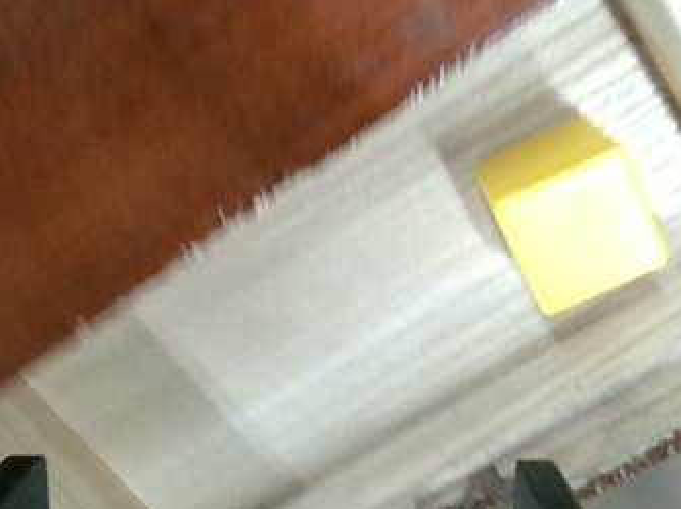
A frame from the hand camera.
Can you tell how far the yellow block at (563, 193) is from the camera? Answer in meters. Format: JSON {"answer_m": 0.277}
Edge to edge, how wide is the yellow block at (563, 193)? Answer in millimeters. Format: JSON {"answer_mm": 49}
